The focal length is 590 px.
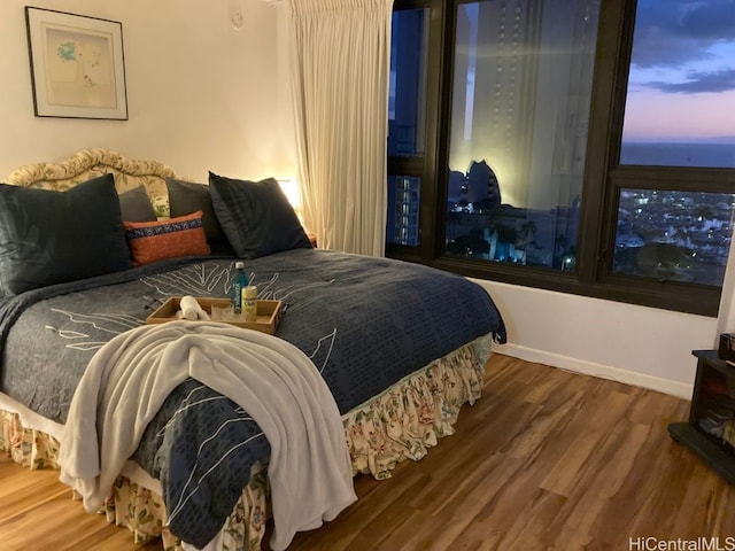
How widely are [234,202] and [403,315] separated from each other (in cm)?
129

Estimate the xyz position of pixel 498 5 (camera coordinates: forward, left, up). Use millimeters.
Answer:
(3484, -778, 1600)

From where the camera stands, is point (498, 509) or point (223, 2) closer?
point (498, 509)

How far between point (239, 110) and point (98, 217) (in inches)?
65.6

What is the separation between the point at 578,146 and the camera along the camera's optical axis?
331cm

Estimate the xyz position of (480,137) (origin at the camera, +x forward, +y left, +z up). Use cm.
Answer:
(368, -71, 87)

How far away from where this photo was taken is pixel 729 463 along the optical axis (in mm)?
2291

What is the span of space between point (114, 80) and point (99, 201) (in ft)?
3.13

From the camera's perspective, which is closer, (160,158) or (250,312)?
(250,312)

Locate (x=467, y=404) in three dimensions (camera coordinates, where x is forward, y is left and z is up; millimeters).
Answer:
(2896, -494, -635)

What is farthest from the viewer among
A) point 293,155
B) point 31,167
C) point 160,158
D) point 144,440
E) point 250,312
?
point 293,155

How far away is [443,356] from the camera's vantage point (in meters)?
2.55

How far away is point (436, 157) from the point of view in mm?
3721

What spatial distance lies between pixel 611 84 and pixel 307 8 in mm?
2023

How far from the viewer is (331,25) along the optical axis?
3814mm

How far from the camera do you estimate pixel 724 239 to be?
9.78ft

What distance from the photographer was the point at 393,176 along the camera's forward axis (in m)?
4.00

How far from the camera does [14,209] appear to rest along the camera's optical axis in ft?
7.88

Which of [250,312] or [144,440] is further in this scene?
[250,312]

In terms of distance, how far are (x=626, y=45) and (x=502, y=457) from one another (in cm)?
216

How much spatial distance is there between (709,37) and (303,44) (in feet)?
7.87

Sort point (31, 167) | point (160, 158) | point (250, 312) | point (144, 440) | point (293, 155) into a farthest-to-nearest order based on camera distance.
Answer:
point (293, 155)
point (160, 158)
point (31, 167)
point (250, 312)
point (144, 440)

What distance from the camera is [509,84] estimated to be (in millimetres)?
3521
